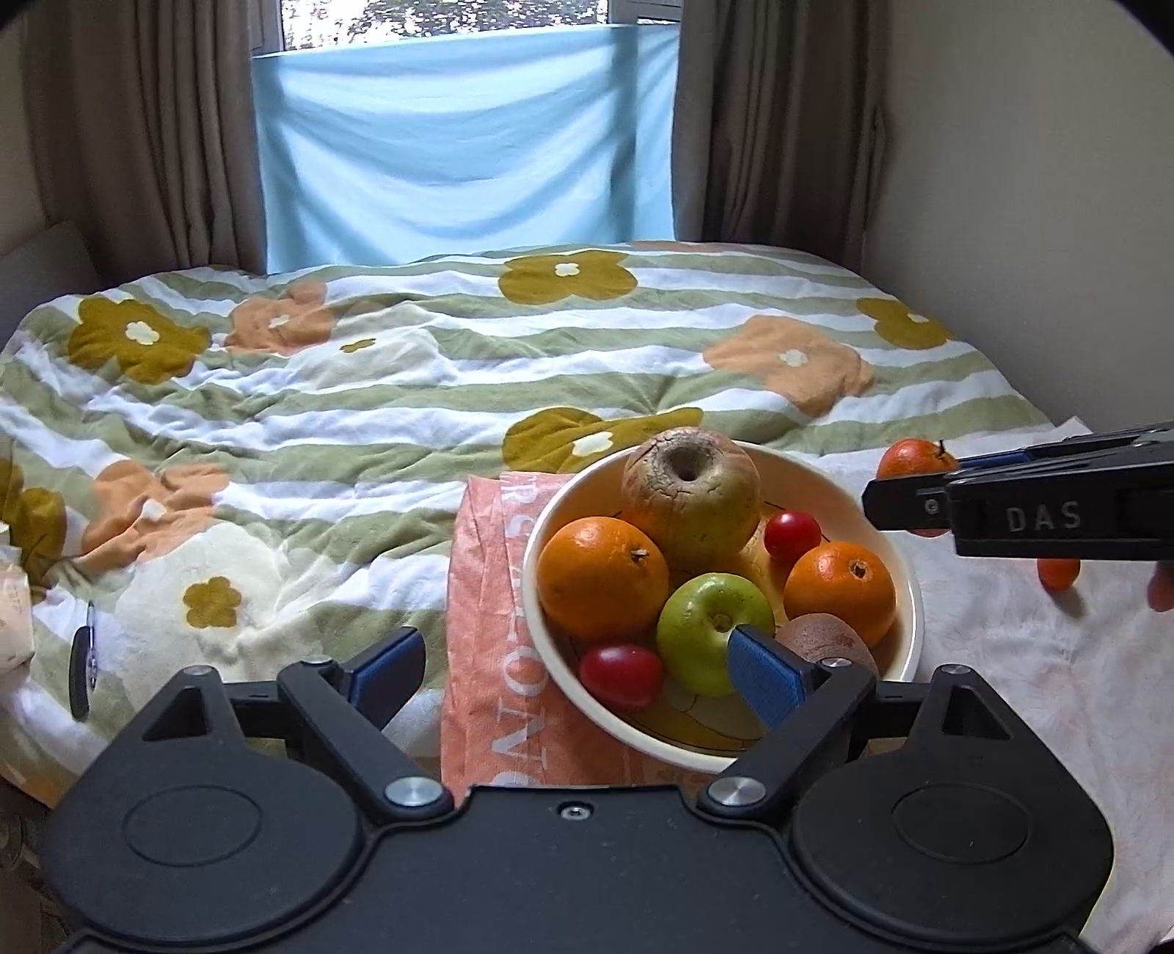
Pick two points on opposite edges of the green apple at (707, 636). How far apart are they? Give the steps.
True size ≈ 5.2 cm
Edge pixels: (677, 683), (745, 579)
Apparent size = √((745 − 677)² + (683 − 579)²) = 124 px
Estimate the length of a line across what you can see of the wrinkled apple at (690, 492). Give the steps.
True size ≈ 7.1 cm
Edge pixels: (642, 444), (744, 545)
Apparent size = √((744 − 642)² + (545 − 444)²) = 144 px
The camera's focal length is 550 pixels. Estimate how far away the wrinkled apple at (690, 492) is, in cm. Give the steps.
Distance from the camera = focal length × true size ÷ apparent size = 550 × 7.1 ÷ 144 = 27.1 cm
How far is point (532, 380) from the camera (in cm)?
77.7
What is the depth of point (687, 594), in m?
0.219
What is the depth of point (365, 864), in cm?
4.9
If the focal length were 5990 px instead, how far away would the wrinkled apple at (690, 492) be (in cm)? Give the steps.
Distance from the camera = focal length × true size ÷ apparent size = 5990 × 7.1 ÷ 144 = 295.3 cm
